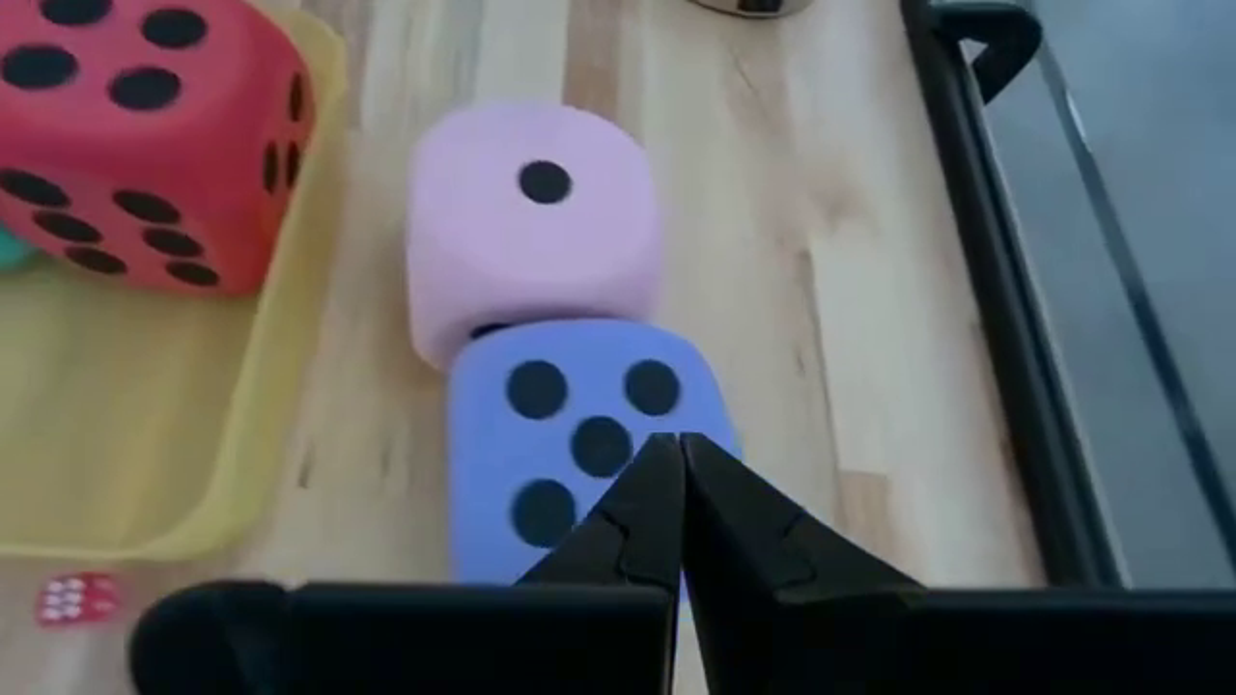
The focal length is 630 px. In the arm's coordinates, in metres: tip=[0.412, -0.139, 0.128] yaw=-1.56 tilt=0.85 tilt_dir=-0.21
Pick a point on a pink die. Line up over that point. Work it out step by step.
Pink die: pixel (533, 221)
Spot straight below the gripper: (554, 564)
Gap right in the image ≈ -0.024 m
Gap up in the image ≈ 0.088 m
Image right, in the arm's axes = (cos(yaw), sin(yaw)) = (cos(-1.56), sin(-1.56)) = (0.011, -1.000)
Image up, in the arm's axes = (-sin(yaw), cos(yaw)) = (1.000, 0.011)
Move = gap right × image right + gap up × image up = -0.024 × (0.011, -1.000) + 0.088 × (1.000, 0.011) = (0.088, 0.025) m
Target = tip + move = (0.412, -0.139) + (0.088, 0.025) = (0.500, -0.114) m
Length of the move = √(0.088² + 0.025²) = 0.091 m
Lined up before moving (within 0.02 m)? 0.091 ≥ 0.02, so no
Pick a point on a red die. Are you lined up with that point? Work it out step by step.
Red die: pixel (157, 99)
Spot straight below the gripper: (554, 564)
Gap right in the image ≈ -0.133 m
Gap up in the image ≈ 0.109 m
Image right, in the arm's axes = (cos(yaw), sin(yaw)) = (cos(-1.56), sin(-1.56)) = (0.011, -1.000)
Image up, in the arm's axes = (-sin(yaw), cos(yaw)) = (1.000, 0.011)
Move = gap right × image right + gap up × image up = -0.133 × (0.011, -1.000) + 0.109 × (1.000, 0.011) = (0.108, 0.134) m
Target = tip + move = (0.412, -0.139) + (0.108, 0.134) = (0.520, -0.005) m
Length of the move = √(0.108² + 0.134²) = 0.172 m
Lined up (within 0.02 m)? 0.172 ≥ 0.02, so no
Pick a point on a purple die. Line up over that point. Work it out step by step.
Purple die: pixel (568, 387)
Spot straight below the gripper: (554, 564)
Gap right in the image ≈ -0.011 m, after correcting for the viewing angle (in raw pixels, the point is right of the landing spot)
Gap up in the image ≈ 0.035 m
Image right, in the arm's axes = (cos(yaw), sin(yaw)) = (cos(-1.56), sin(-1.56)) = (0.011, -1.000)
Image up, in the arm's axes = (-sin(yaw), cos(yaw)) = (1.000, 0.011)
Move = gap right × image right + gap up × image up = -0.011 × (0.011, -1.000) + 0.035 × (1.000, 0.011) = (0.035, 0.011) m
Target = tip + move = (0.412, -0.139) + (0.035, 0.011) = (0.447, -0.128) m
Length of the move = √(0.035² + 0.011²) = 0.037 m
Lined up before moving (within 0.02 m)? 0.037 ≥ 0.02, so no
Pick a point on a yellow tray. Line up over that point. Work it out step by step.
Yellow tray: pixel (151, 377)
Spot straight below the gripper: (554, 564)
Gap right in the image ≈ -0.147 m
Gap up in the image ≈ 0.057 m
Image right, in the arm's axes = (cos(yaw), sin(yaw)) = (cos(-1.56), sin(-1.56)) = (0.011, -1.000)
Image up, in the arm's axes = (-sin(yaw), cos(yaw)) = (1.000, 0.011)
Move = gap right × image right + gap up × image up = -0.147 × (0.011, -1.000) + 0.057 × (1.000, 0.011) = (0.055, 0.148) m
Target = tip + move = (0.412, -0.139) + (0.055, 0.148) = (0.467, 0.009) m
Length of the move = √(0.055² + 0.148²) = 0.158 m
Lined up before moving (within 0.02 m)? 0.158 ≥ 0.02, so no
